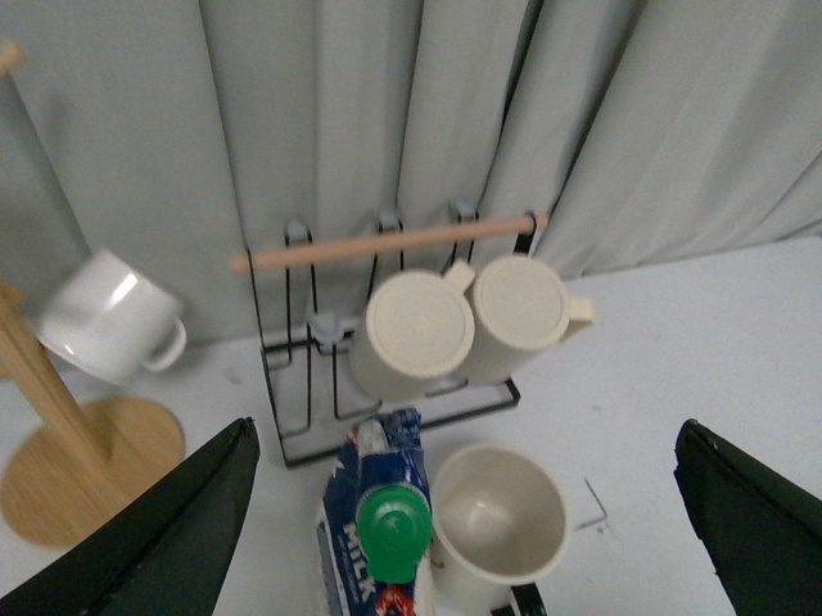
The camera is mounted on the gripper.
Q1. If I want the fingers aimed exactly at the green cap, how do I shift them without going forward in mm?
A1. left 15 and down 104

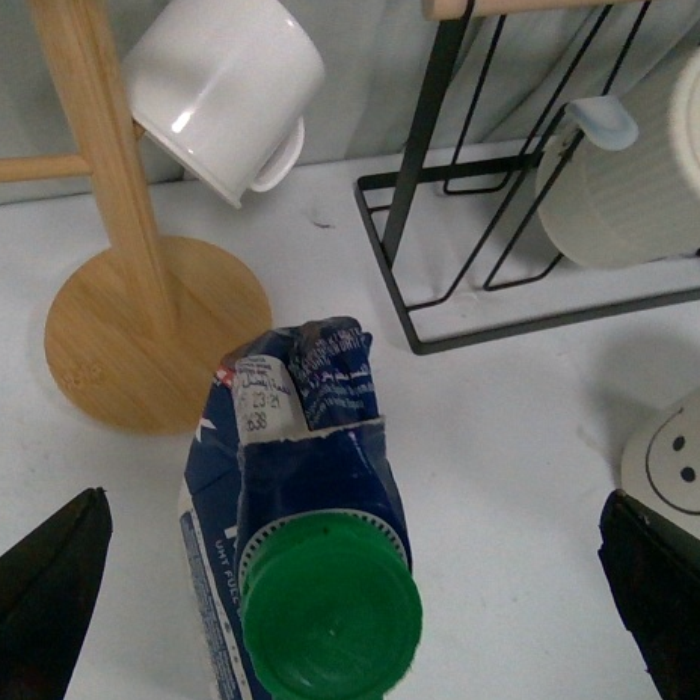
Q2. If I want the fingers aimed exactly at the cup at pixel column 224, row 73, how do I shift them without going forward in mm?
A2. left 33 and up 53

